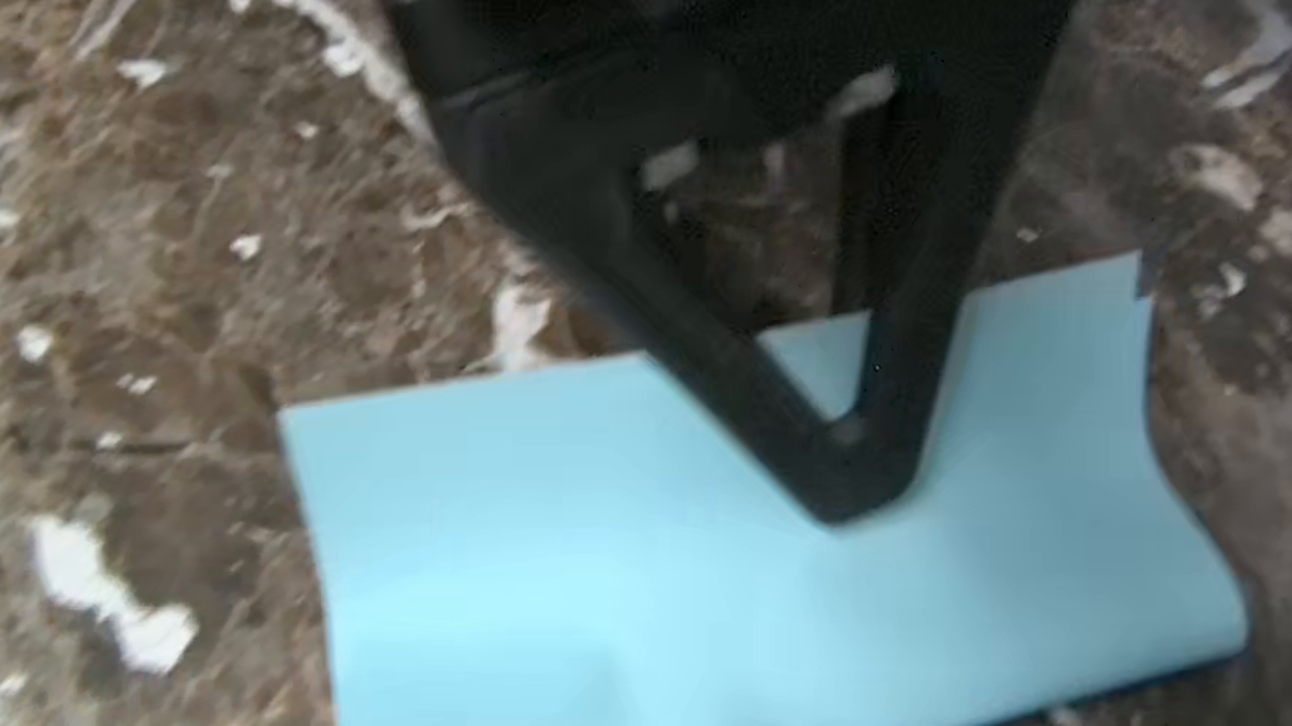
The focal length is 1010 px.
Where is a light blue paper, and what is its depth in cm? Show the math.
Pixel: (610, 644)
Opposite edges: (329, 642), (1168, 489)
Apparent span = sqrt((1168 - 329)^2 + (642 - 489)^2) = 853 px
Actual span: about 12.3 cm
Distance = focal length * actual span / apparent span = 1010 * 12.3 / 853 = 14.6 cm
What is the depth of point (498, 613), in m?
0.137
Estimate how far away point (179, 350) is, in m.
0.159
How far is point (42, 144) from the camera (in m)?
0.178
